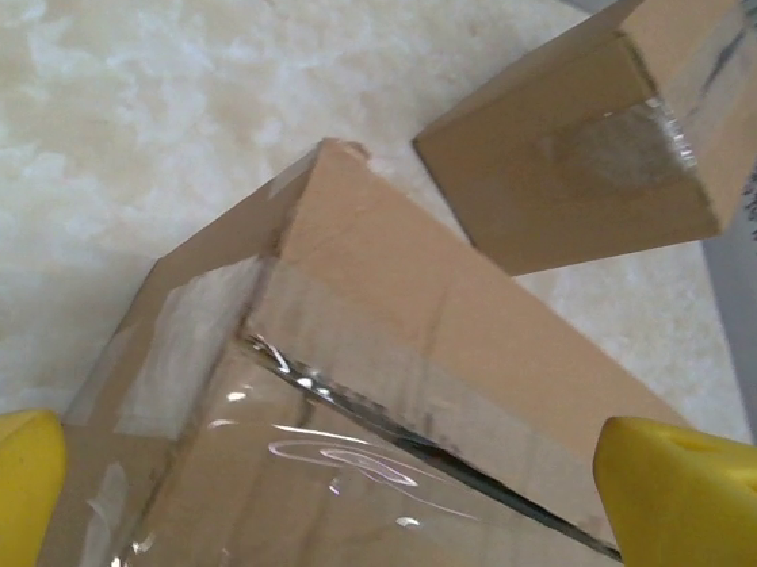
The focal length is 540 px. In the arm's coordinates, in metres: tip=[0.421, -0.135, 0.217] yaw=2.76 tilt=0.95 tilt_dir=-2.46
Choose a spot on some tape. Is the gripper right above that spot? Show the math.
Tape: pixel (321, 454)
Where the gripper would land: (241, 437)
Offset right in the image ≈ 0.022 m
Offset up in the image ≈ -0.003 m
Image right, in the arm's axes = (cos(yaw), sin(yaw)) = (cos(2.76), sin(2.76)) = (-0.928, 0.372)
Image up, in the arm's axes = (-sin(yaw), cos(yaw)) = (-0.372, -0.928)
Move = offset right × image right + offset up × image up = 0.022 × (-0.928, 0.372) + (-0.003) × (-0.372, -0.928) = (-0.019, 0.011) m
New position = tip + move = (0.421, -0.135) + (-0.019, 0.011) = (0.402, -0.124) m
Distance to move = √((-0.019)² + 0.011²) = 0.022 m
Lined up (within 0.02 m)? 0.022 ≥ 0.02, so no
